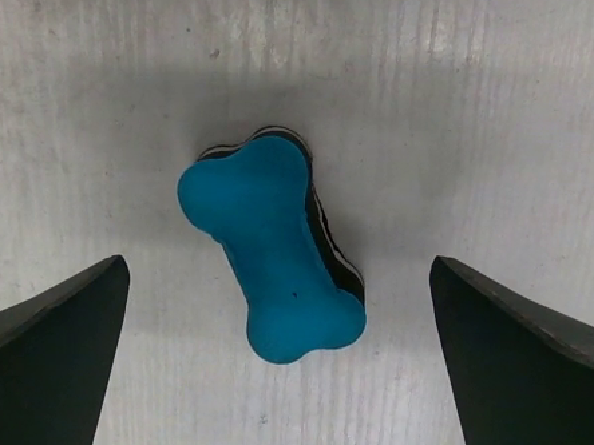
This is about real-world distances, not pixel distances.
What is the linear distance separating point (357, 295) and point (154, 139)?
0.267 ft

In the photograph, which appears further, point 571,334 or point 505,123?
point 505,123

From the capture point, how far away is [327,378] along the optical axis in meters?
0.195

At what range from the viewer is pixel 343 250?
17.6cm

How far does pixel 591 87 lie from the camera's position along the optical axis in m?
0.153

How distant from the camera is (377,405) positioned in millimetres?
198

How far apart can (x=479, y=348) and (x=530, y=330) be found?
0.023 m

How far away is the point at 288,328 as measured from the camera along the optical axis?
0.163 meters

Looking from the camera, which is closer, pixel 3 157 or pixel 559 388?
pixel 559 388

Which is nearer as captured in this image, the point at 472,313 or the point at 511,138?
the point at 472,313

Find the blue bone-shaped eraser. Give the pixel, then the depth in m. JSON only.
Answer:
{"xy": [270, 251], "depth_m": 0.154}

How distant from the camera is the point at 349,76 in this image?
0.156 meters

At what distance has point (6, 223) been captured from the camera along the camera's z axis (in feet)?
0.590

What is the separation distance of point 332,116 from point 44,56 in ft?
0.300

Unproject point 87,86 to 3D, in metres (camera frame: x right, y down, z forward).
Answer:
(-0.066, -0.043, 0.161)

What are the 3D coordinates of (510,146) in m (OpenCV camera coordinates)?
(0.065, -0.023, 0.160)

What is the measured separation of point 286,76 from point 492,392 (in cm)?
10.2

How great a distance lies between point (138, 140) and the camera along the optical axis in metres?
0.167
